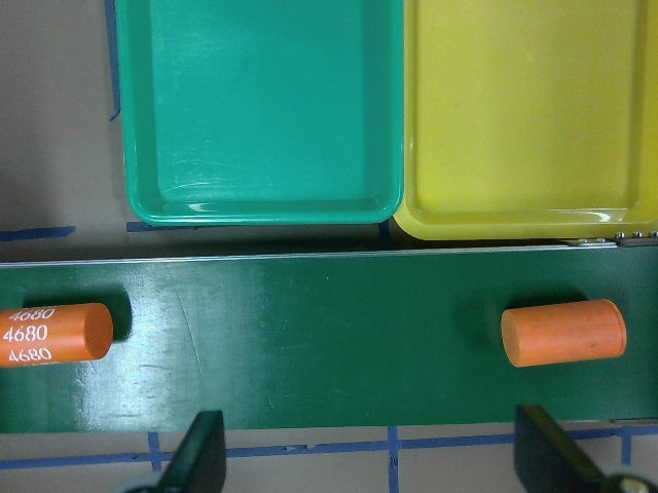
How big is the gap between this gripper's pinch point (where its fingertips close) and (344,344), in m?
0.246

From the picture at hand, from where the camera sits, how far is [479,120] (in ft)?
1.473

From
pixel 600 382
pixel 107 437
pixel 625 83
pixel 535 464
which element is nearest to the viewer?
pixel 535 464

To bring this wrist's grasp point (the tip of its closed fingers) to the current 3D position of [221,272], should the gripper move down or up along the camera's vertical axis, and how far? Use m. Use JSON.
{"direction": "up", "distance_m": 0.036}

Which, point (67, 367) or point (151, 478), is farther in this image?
point (151, 478)

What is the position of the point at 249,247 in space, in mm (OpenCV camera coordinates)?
(-80, 0, 467)

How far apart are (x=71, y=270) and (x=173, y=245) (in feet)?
0.308

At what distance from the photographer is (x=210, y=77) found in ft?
1.465

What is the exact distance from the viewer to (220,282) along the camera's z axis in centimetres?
40.1

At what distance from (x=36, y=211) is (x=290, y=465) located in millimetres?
359

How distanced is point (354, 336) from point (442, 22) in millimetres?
296

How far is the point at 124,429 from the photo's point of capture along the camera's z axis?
41.6cm

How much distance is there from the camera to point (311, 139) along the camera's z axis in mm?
451

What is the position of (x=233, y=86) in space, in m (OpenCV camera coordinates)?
(-0.091, -0.150, 0.447)

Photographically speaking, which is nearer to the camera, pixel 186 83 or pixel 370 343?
pixel 370 343

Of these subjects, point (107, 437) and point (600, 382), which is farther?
point (107, 437)

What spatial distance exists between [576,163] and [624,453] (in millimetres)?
300

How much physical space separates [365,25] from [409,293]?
0.248m

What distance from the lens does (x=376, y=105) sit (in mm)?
442

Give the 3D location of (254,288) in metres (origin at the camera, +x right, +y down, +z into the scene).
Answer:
(-0.064, 0.035, 0.401)

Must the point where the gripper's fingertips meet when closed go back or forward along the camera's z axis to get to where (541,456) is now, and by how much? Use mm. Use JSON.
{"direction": "back", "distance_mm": 34}

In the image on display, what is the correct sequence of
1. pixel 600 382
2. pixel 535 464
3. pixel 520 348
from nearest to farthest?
pixel 535 464 < pixel 520 348 < pixel 600 382

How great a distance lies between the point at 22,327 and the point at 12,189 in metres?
0.162

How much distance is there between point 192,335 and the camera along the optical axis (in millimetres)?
406

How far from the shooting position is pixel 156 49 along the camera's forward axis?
1.457 feet

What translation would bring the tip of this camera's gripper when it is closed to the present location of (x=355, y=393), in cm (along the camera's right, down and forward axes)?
(0.9, 6.9, 24.9)

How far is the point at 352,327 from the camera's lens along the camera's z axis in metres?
0.403
